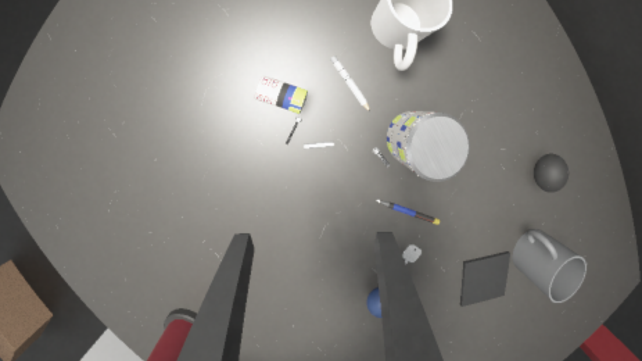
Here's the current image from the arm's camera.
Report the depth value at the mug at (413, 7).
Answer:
Along the camera's viewing axis, the mug at (413, 7) is 0.360 m out.
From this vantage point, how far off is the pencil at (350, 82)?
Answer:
The distance between the lens and the pencil at (350, 82) is 0.389 m.
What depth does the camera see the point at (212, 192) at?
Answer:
From the lens, the point at (212, 192) is about 0.432 m away.
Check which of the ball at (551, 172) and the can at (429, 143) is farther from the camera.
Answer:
Of the two, the ball at (551, 172) and the can at (429, 143), the farther is the ball.
